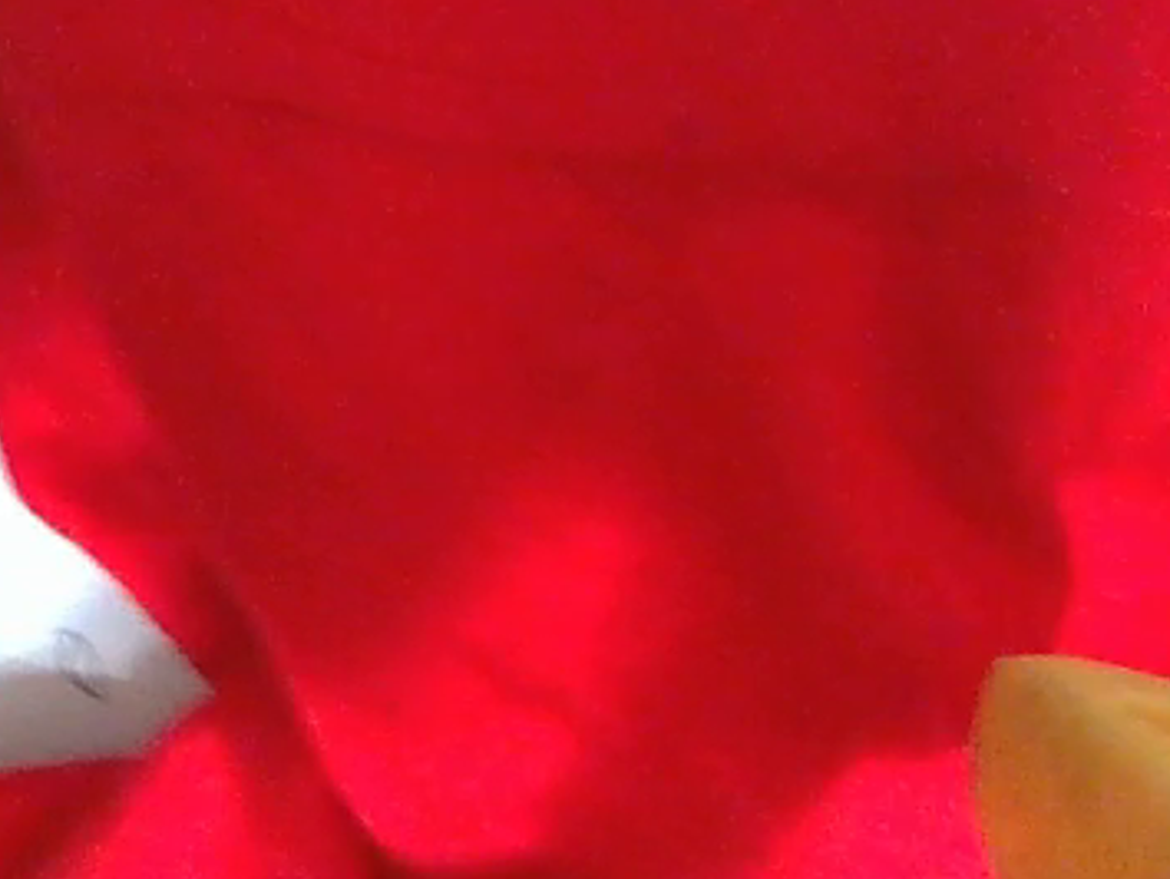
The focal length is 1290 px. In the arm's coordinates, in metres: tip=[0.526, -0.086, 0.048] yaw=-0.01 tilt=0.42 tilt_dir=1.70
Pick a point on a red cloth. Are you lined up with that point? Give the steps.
Red cloth: at (593, 348)
Going straight down, the gripper lands at: (448, 634)
Offset right in the picture ≈ 0.013 m
Offset up in the picture ≈ 0.025 m
Picture right, in the arm's axes = (cos(yaw), sin(yaw)) = (cos(-0.01), sin(-0.01)) = (1.000, -0.010)
Picture up, in the arm's axes = (-sin(yaw), cos(yaw)) = (0.010, 1.000)
Move = offset right × picture right + offset up × picture up = 0.013 × (1.000, -0.010) + 0.025 × (0.010, 1.000) = (0.013, 0.025) m
New position = tip + move = (0.526, -0.086) + (0.013, 0.025) = (0.539, -0.061) m
Length of the move = √(0.013² + 0.025²) = 0.028 m
Lined up (within 0.02 m)? 0.028 ≥ 0.02, so no
